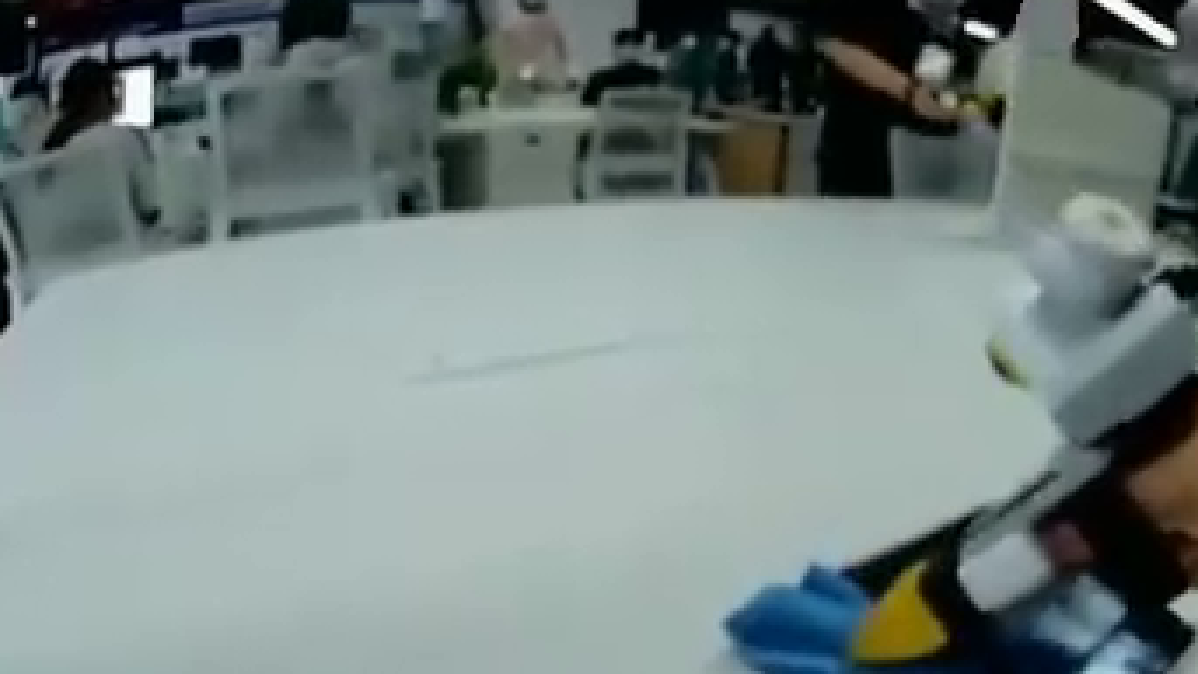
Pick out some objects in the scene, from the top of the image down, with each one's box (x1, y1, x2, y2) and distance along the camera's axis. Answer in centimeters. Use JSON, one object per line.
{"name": "white chair", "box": [992, 35, 1170, 224], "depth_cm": 117.9}
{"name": "white chair", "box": [210, 56, 395, 241], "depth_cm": 174.3}
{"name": "computer monitor", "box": [115, 63, 157, 129], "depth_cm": 206.4}
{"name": "white chair", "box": [580, 87, 692, 199], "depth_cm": 320.4}
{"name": "white chair", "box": [887, 122, 999, 206], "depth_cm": 163.4}

